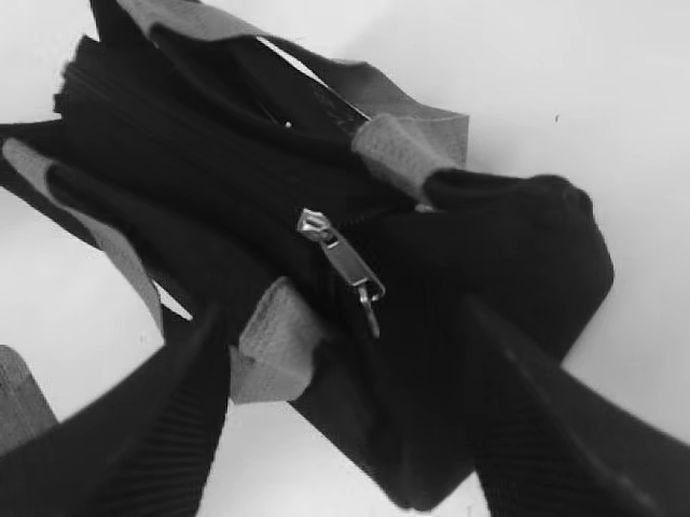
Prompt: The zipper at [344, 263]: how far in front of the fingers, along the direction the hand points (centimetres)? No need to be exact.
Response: 8 cm

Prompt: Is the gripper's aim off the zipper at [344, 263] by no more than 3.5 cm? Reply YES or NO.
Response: YES

